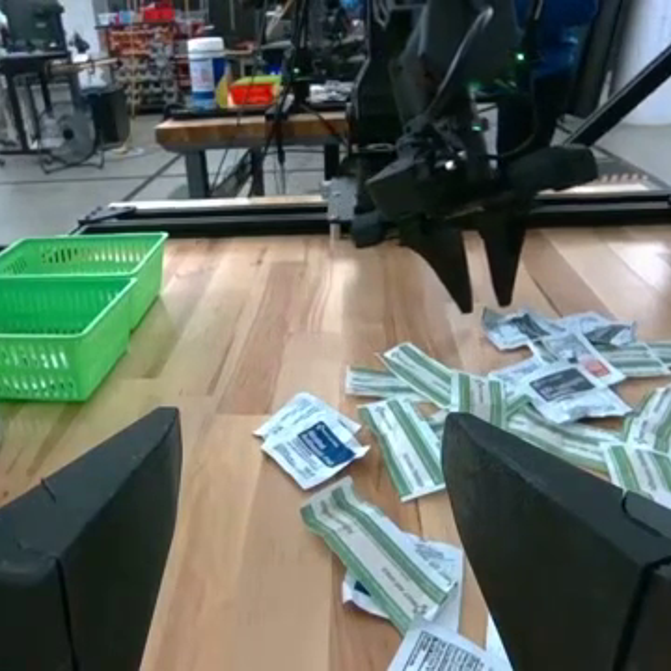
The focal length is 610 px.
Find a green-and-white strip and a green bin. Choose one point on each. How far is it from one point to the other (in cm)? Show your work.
Green-and-white strip: pixel (353, 528), depth ≈ 30.6 cm
Green bin: pixel (34, 362), depth ≈ 41.9 cm
Difference across the image ≈ 22.0 cm
Depth difference = 41.9 - 30.6 = 11.3 cm
Straight-line distance = sqrt(difference across the image^2 + depth difference^2) = sqrt(22.0^2 + 11.3^2) = 24.7 cm
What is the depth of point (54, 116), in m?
4.51
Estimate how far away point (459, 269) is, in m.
0.50
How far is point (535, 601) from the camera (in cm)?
7.9
